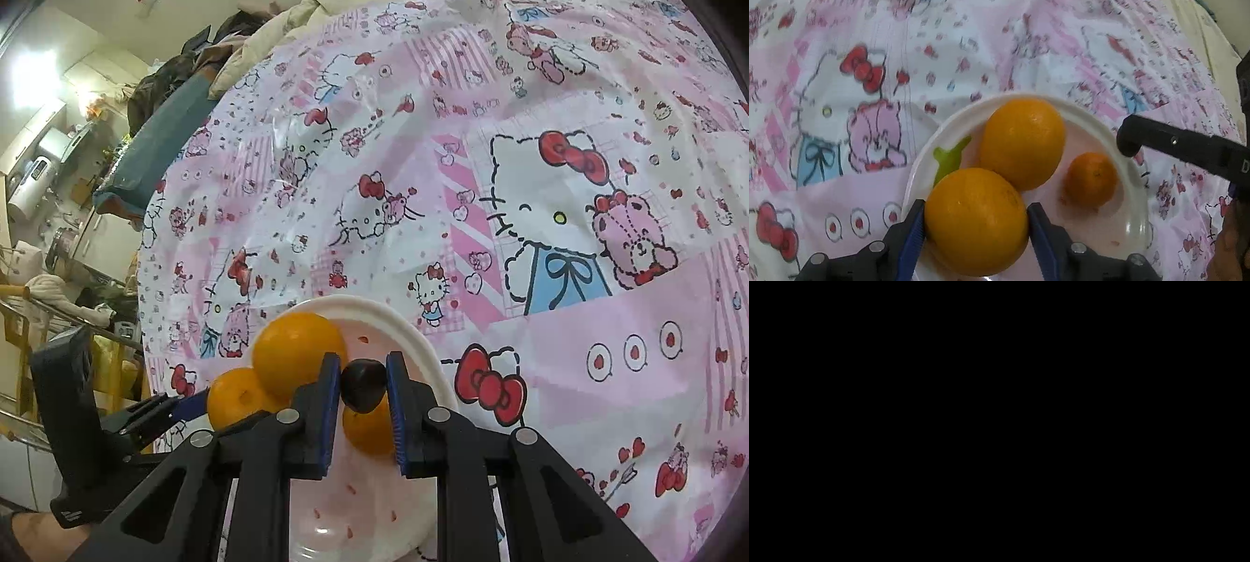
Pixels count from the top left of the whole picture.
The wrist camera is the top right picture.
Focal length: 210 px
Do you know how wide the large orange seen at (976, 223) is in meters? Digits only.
0.053

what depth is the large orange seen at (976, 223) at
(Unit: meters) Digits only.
0.092

